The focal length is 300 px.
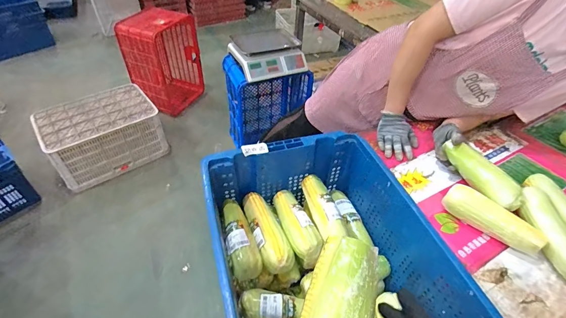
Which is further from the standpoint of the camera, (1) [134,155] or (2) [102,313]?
(1) [134,155]

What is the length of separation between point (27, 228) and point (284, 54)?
1.63 metres

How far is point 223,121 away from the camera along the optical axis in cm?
252.1

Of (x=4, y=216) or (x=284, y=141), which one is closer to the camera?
(x=284, y=141)

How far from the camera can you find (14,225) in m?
1.60

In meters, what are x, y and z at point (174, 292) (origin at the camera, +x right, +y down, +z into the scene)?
(-0.513, 0.629, 1.423)

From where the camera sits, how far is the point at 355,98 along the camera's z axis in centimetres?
98.8

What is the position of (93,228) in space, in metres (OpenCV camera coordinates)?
(-1.076, 0.394, 1.714)

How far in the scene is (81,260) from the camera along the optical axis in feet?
5.42

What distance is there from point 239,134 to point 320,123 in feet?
2.86

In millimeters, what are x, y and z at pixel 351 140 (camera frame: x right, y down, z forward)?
(170, -46, 753)

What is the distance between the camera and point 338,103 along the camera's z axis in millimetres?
1039

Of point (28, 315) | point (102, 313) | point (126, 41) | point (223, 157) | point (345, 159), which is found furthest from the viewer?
point (126, 41)

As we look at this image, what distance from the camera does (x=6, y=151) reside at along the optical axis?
160.0 cm

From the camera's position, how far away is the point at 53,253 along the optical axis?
1622 mm

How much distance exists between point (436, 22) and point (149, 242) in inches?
69.15

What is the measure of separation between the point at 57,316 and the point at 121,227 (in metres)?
0.50

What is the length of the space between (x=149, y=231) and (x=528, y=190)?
1.77 metres

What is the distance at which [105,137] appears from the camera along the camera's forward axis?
1693mm

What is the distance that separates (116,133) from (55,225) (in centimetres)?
59.5

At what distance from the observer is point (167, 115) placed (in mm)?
2301

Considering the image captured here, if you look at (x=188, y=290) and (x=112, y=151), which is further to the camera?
(x=112, y=151)

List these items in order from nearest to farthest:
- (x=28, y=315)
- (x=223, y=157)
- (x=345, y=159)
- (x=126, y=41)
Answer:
(x=223, y=157)
(x=345, y=159)
(x=28, y=315)
(x=126, y=41)
